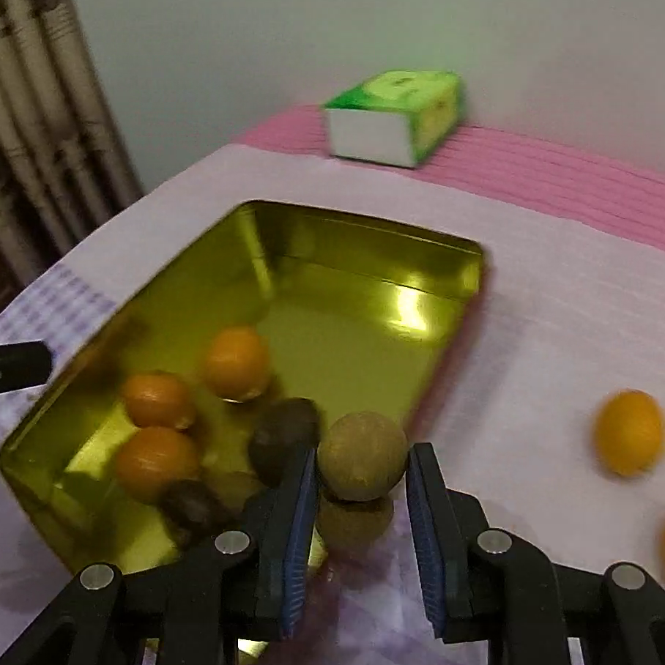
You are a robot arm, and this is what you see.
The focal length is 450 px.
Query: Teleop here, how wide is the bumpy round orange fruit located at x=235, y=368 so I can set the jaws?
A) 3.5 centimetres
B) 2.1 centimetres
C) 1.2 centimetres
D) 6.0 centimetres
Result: A)
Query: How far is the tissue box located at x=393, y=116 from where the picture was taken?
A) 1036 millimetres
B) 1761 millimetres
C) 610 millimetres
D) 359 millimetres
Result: D)
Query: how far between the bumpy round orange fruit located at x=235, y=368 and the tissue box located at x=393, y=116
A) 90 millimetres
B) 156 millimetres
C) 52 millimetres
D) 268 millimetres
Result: D)
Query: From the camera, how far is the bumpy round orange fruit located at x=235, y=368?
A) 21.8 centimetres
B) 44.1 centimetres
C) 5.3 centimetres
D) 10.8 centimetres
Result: A)
